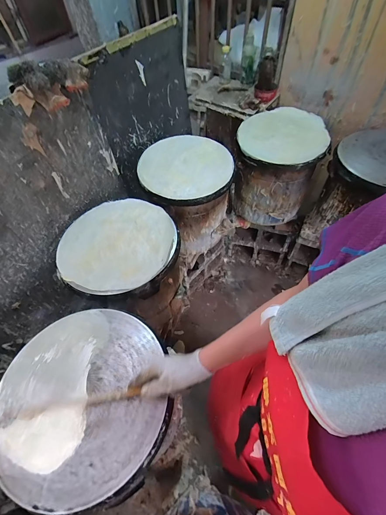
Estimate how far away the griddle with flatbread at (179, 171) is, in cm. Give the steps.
Edge pixels: (136, 168), (234, 168)
Real span ≈ 39.5 cm
Span in pixels = 234 - 136 = 98 px
Focal length ≈ 250 px
Depth = focal length * real span / span in pixels = 250 * 39.5 / 98 = 100.8 cm
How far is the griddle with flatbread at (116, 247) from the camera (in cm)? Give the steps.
Edge pixels: (57, 247), (176, 247)
Real span ≈ 39.5 cm
Span in pixels = 176 - 57 = 119 px
Depth = focal length * real span / span in pixels = 250 * 39.5 / 119 = 83.0 cm
